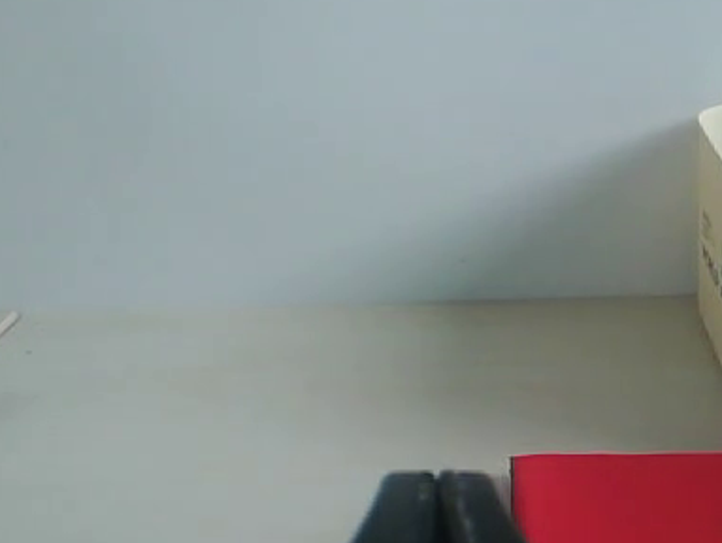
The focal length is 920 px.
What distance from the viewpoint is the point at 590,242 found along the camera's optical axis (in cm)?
67.2

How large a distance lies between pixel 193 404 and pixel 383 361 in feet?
0.42

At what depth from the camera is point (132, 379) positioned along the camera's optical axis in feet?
2.08

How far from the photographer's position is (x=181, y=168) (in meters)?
0.69

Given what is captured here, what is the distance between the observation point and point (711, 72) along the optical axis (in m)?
0.61

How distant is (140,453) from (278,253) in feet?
0.69

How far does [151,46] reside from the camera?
2.157ft

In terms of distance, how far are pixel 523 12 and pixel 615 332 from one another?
227 millimetres

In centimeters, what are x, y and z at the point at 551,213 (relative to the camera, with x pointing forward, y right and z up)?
(66.8, 13.9, 4.2)

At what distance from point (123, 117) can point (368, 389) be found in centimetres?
26.8

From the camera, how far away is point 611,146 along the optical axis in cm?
64.3

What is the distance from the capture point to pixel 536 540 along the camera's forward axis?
413 mm

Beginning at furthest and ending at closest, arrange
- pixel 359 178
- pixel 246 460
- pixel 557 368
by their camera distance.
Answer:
pixel 359 178
pixel 557 368
pixel 246 460

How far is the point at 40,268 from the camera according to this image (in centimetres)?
73.6

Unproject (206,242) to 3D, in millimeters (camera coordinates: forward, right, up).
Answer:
(710, -115, 22)

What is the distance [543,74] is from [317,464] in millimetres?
306

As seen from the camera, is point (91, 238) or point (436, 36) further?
point (91, 238)

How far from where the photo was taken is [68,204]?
0.71 m

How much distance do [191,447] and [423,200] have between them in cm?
24.7

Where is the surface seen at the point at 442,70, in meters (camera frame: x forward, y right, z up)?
(0.637, 0.056, 0.138)

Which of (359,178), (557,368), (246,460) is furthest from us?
(359,178)

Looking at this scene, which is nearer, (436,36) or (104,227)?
(436,36)

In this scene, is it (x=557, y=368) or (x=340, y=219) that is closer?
(x=557, y=368)
